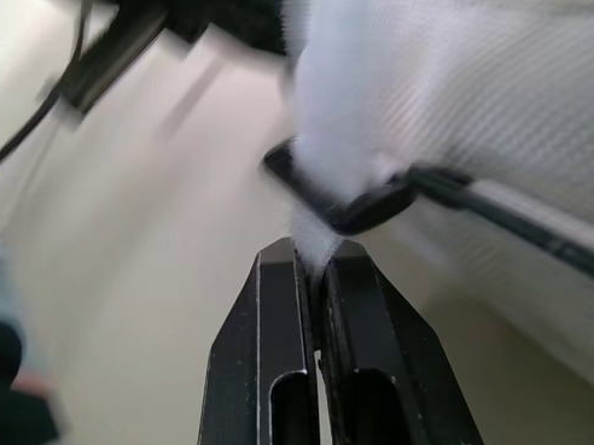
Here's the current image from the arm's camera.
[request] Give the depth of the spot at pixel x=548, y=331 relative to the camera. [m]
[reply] 0.078 meters
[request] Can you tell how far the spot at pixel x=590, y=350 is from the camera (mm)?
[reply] 74 millimeters
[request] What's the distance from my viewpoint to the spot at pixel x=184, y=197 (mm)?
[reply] 160 millimeters
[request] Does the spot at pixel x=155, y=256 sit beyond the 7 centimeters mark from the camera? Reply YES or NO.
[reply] YES
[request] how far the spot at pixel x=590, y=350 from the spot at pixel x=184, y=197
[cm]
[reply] 12.3 centimeters
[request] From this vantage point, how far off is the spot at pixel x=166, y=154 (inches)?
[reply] 6.9 inches
